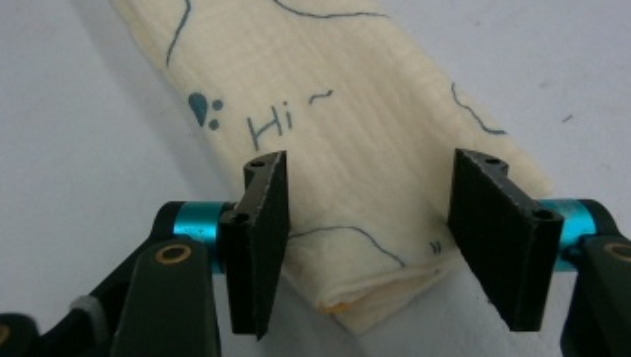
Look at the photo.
- Quick one: the spot at [441, 296] nearer the lens than the spot at [174, 339]? Yes or no?
- No.
- Quick one: the spot at [528, 310] nearer the lens than the spot at [347, 91]? Yes or no?
- Yes.
- Quick one: the spot at [287, 135] nearer the lens than the spot at [100, 66]? Yes or no?
- Yes.
